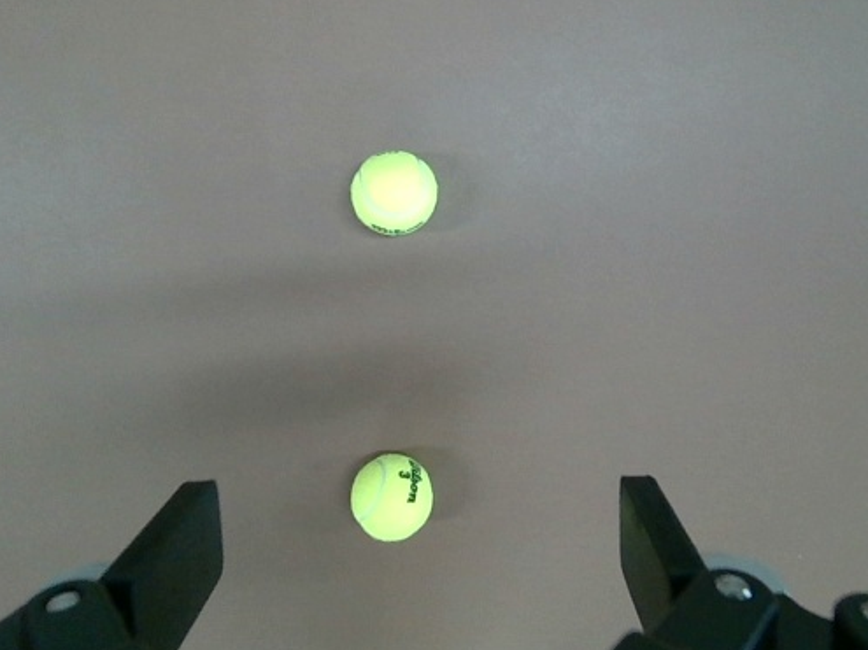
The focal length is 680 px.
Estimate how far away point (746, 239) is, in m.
0.58
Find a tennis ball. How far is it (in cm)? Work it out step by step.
Pixel: (393, 494)
Edge pixels: (391, 454), (391, 540)
Apparent size = 540 - 454 = 86 px
True size ≈ 6.6 cm
Distance = focal length × true size / apparent size = 680 × 6.6 / 86 = 52.2 cm
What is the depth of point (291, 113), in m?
0.57
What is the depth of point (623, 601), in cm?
60.7
